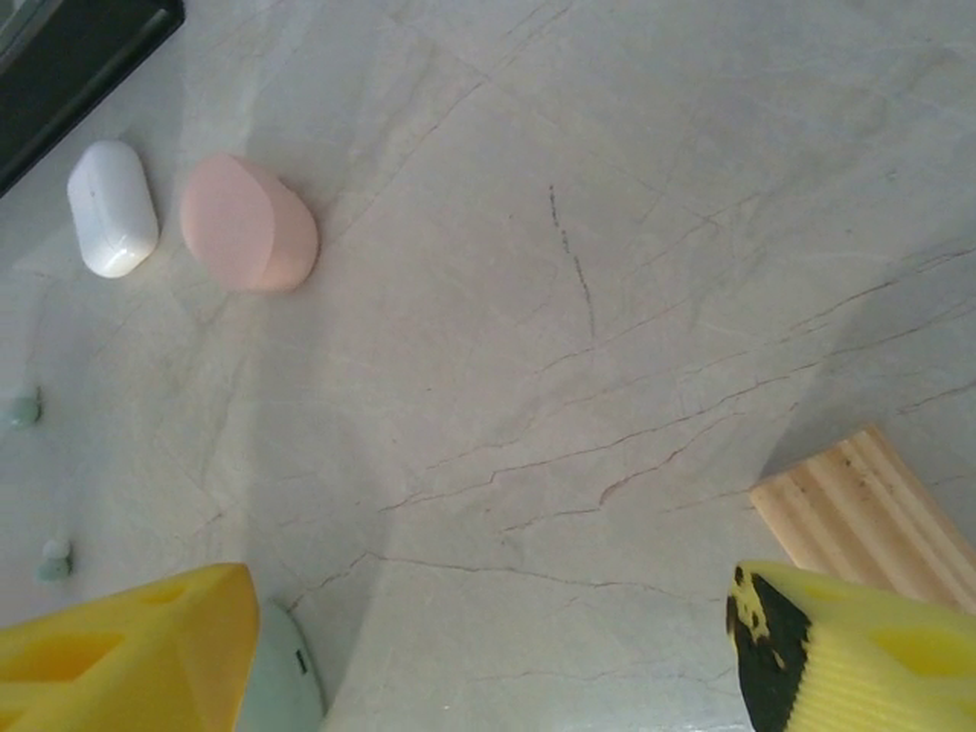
To centre the ribbed wooden block @ (854, 511) in the next shot, should the wrist yaw right or left? Right.
Is the left half of the image free of the white case @ (112, 209)? No.
Suppose the picture is rotated 360 degrees. Which side of the gripper would the ribbed wooden block @ (854, 511) then be on, right or left? Right.
